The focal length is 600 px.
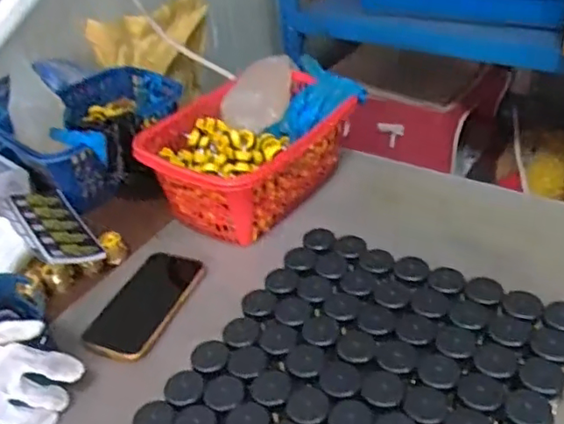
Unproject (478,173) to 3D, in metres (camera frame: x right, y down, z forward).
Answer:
(0.588, -0.114, 1.805)

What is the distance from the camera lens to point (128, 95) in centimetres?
93.3

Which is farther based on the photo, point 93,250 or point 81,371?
point 93,250

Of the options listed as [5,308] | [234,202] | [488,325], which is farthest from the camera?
[234,202]

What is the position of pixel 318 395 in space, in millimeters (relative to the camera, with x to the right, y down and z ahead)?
(29, 147, 482)

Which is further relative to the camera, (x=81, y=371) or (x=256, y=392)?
(x=81, y=371)

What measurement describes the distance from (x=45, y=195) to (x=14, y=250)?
0.390 ft

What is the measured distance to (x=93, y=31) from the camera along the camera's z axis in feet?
3.210

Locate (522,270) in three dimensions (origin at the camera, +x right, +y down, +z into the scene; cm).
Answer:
(25.5, 6.2, 64.1)

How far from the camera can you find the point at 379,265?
1.961ft

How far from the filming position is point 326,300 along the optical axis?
1.862ft

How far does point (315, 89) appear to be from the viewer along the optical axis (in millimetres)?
809

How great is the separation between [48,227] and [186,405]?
32.7cm

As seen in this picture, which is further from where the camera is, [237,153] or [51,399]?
[237,153]

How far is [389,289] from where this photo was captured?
0.572 metres

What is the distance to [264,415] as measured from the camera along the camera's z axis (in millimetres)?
475

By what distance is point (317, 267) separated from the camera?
0.600m

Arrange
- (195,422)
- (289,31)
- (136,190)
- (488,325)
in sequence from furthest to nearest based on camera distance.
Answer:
(289,31)
(136,190)
(488,325)
(195,422)

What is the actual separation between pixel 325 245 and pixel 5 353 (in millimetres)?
315

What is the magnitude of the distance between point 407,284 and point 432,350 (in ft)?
0.260

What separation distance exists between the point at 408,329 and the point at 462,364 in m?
0.055

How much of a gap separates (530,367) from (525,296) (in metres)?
0.077

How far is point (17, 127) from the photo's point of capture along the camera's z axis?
0.824 meters
